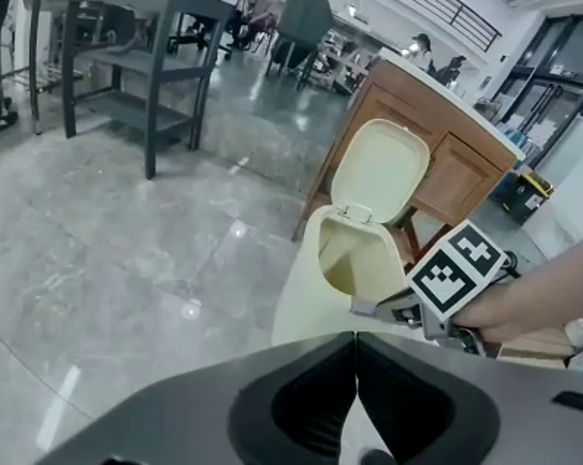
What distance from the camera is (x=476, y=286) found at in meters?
0.16

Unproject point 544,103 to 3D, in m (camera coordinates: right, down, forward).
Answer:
(4.152, -2.321, 1.876)

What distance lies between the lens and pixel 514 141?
1.57 metres

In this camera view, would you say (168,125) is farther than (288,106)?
No

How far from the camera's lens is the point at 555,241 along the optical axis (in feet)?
4.35

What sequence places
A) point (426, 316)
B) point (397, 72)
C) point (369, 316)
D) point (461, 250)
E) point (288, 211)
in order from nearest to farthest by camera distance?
1. point (461, 250)
2. point (426, 316)
3. point (369, 316)
4. point (397, 72)
5. point (288, 211)

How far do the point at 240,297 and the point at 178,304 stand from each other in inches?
7.42

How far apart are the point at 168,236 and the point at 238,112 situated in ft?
2.19

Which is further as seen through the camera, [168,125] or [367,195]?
[168,125]

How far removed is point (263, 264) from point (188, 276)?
25.9 cm

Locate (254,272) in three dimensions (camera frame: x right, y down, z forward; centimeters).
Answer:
(-13.2, 14.0, 80.4)

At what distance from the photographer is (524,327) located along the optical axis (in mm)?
134

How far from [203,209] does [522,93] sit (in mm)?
5693

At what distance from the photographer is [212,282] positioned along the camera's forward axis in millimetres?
733

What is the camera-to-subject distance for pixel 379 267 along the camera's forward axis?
0.51m

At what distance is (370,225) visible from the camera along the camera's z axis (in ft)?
1.70

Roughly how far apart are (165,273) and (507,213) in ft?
10.90

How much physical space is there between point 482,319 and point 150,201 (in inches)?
41.85

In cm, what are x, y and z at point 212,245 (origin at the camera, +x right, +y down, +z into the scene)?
(-29.0, 4.8, 82.9)

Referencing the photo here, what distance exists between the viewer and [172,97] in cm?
106.9

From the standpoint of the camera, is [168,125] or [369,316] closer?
[369,316]

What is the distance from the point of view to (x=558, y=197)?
4.515 ft

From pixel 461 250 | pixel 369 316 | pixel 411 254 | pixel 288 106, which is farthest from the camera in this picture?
pixel 288 106
